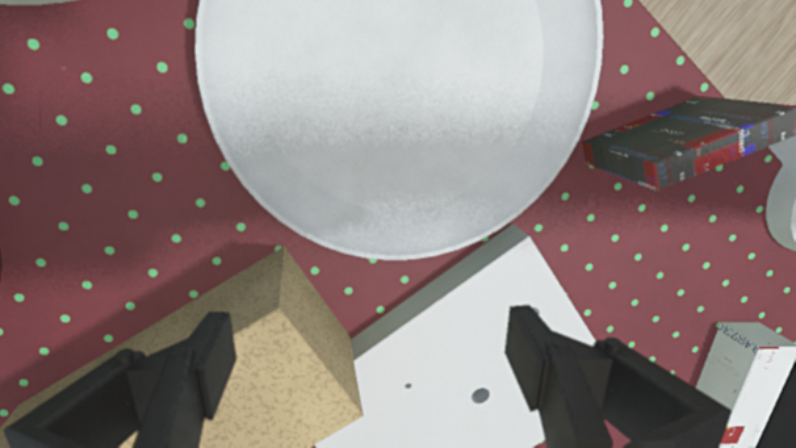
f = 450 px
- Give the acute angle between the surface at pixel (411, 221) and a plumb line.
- 58°
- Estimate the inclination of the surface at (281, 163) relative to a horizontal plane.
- 30°
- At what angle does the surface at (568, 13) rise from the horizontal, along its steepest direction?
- 35°
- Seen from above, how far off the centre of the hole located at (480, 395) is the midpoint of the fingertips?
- 149 mm
